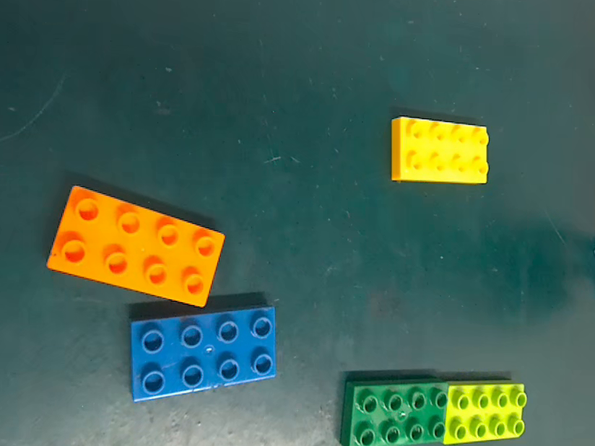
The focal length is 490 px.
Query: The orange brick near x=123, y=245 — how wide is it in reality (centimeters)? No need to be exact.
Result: It's about 3 centimeters across.
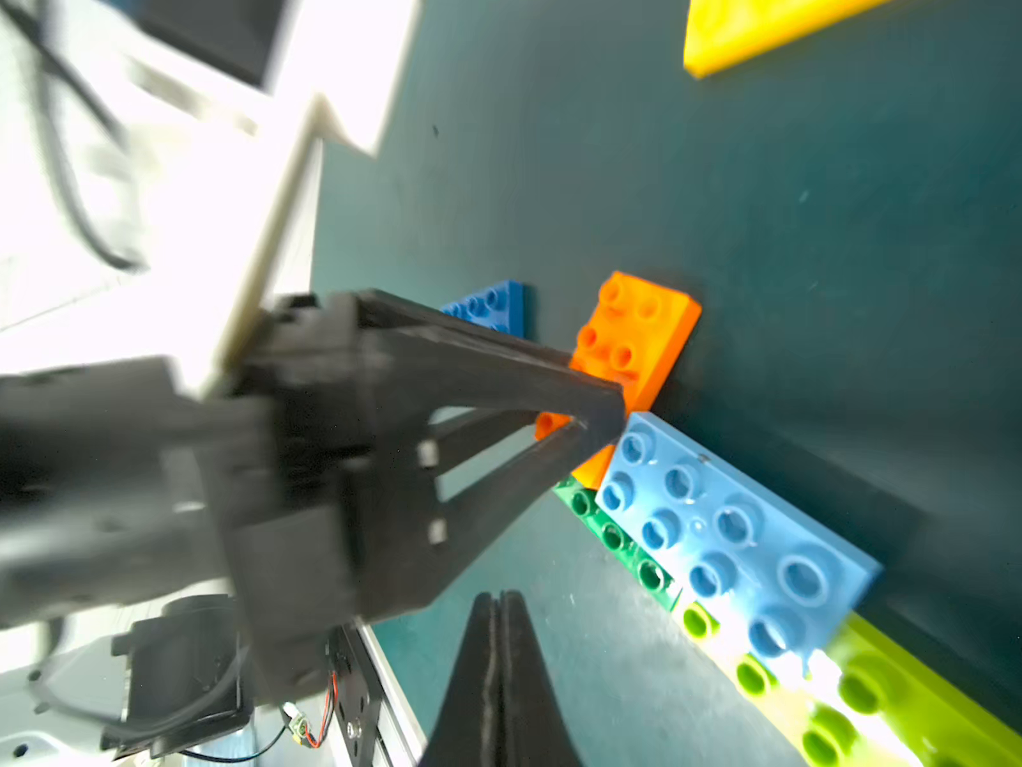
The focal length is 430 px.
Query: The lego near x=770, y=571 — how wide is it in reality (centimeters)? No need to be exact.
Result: It's about 3 centimeters across.
